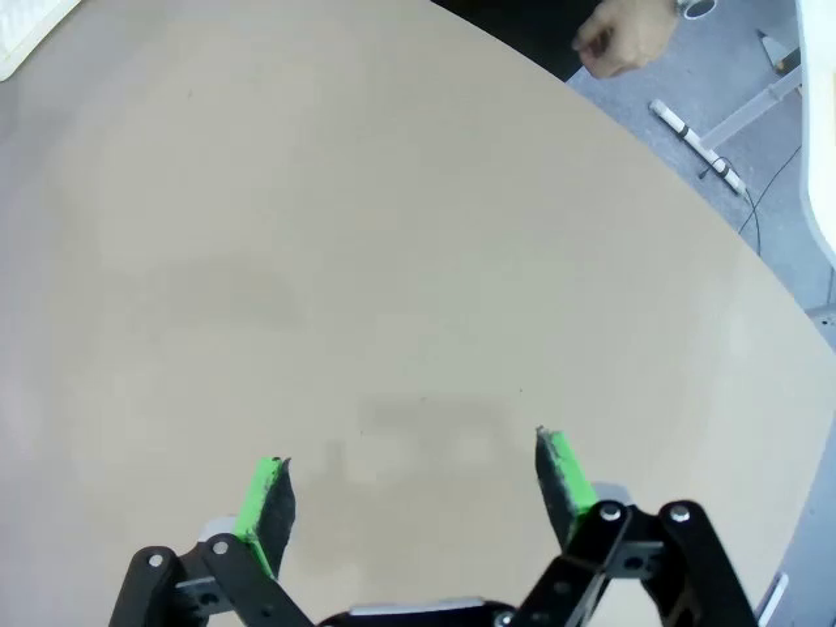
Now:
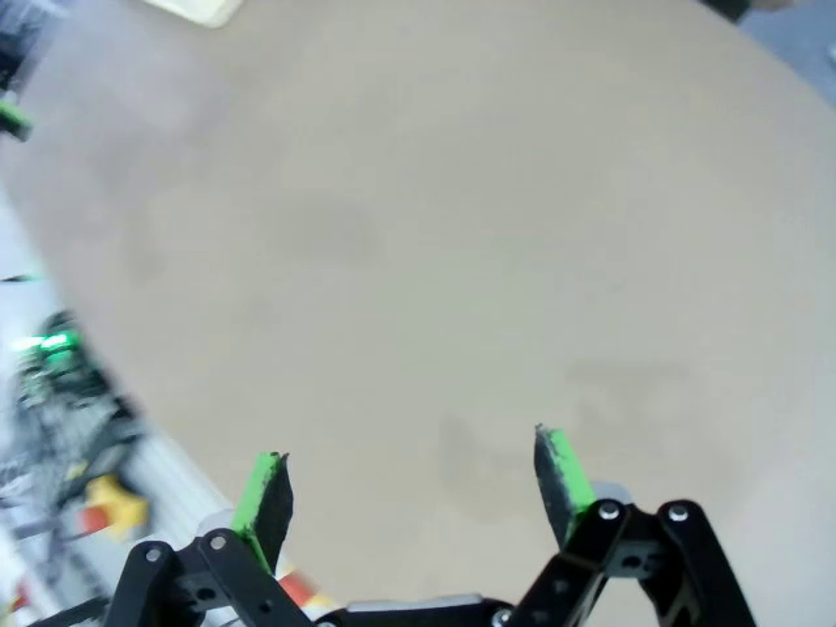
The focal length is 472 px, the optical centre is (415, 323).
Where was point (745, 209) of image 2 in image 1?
[576, 288]
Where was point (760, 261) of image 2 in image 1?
[594, 344]
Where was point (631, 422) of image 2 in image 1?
[458, 536]
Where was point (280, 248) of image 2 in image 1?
[40, 351]
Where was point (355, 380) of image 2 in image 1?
[136, 512]
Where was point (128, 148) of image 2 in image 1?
out of view
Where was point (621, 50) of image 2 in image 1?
[439, 109]
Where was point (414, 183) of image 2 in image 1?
[187, 272]
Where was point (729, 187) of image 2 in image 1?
[558, 264]
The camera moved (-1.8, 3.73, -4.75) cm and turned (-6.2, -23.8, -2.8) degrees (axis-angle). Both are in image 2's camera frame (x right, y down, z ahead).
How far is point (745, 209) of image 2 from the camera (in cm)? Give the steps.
In image 1: (576, 288)
Lens distortion: too large to triangulate
Depth ≈ 27.3 cm
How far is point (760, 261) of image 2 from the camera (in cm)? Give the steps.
In image 1: (594, 344)
Lens distortion: too large to triangulate
Depth ≈ 26.9 cm
